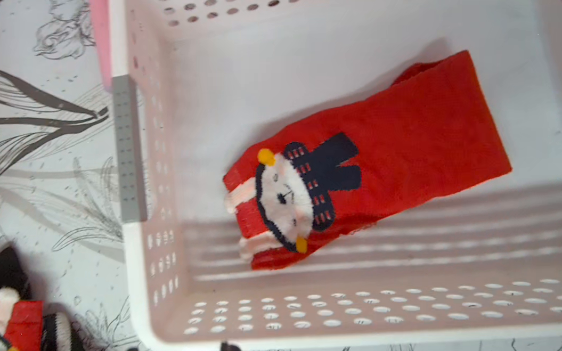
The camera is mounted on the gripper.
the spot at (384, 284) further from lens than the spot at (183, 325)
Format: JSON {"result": true}
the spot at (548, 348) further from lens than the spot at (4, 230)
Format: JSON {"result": true}
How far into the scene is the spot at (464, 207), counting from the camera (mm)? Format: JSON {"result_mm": 284}
